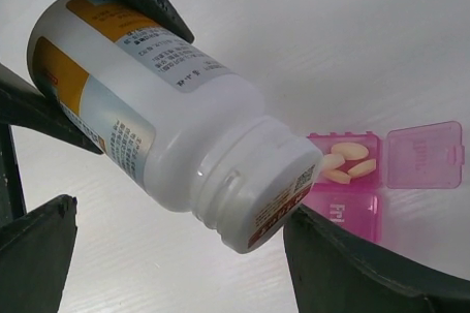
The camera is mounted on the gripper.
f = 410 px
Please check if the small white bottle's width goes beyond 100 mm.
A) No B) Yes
A
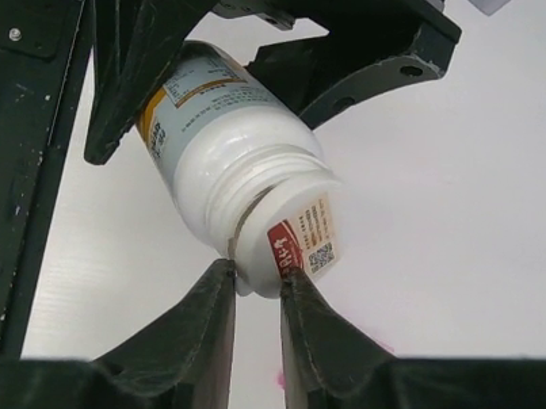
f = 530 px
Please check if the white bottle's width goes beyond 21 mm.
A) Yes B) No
A
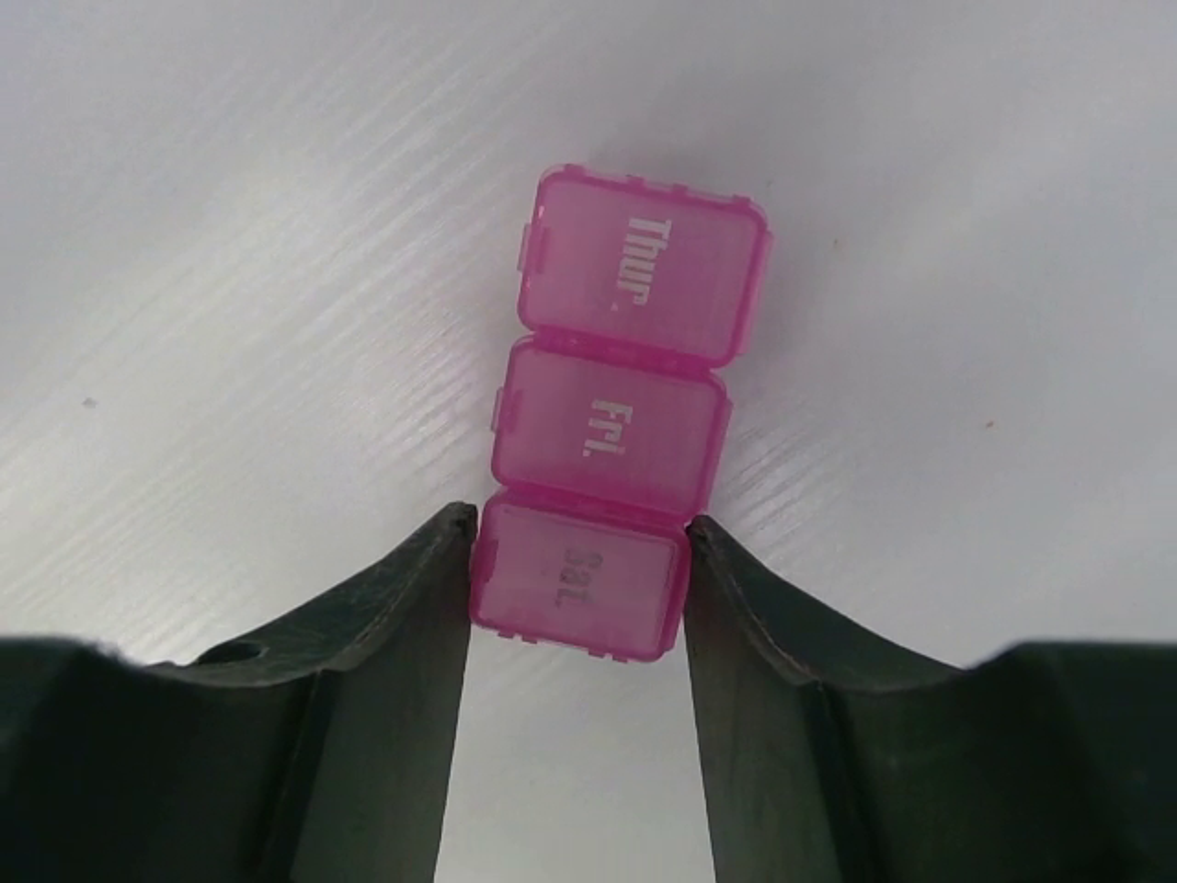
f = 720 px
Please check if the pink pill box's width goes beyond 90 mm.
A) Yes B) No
B
